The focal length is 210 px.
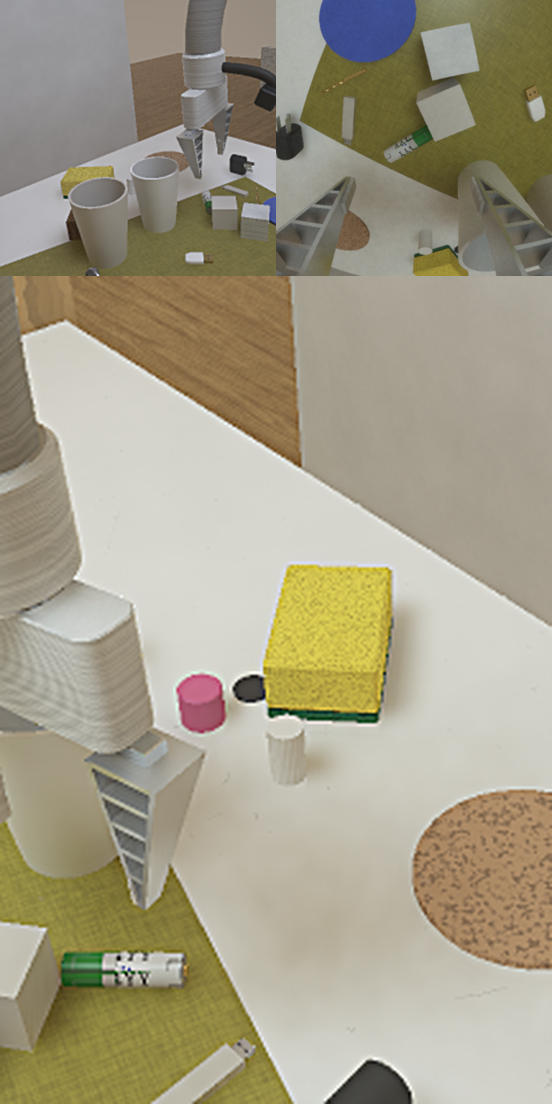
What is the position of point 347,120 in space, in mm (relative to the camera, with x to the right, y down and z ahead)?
(-63, -16, 190)

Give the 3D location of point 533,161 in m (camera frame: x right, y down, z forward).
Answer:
(0.133, 0.027, 0.207)

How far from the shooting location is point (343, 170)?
22.2 centimetres

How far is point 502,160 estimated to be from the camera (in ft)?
0.68

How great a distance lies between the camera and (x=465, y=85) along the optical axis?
177 millimetres

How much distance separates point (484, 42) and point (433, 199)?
17.3cm

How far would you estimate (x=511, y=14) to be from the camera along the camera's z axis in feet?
0.48

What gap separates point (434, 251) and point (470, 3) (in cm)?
30.4

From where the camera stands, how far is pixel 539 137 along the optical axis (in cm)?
19.5

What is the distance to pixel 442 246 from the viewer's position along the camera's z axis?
0.885 feet

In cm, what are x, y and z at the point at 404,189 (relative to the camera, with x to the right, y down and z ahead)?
(-1.0, 5.8, 22.9)

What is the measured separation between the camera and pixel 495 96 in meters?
0.18

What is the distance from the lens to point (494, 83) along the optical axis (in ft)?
0.57

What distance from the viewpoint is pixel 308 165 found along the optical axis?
0.730 feet
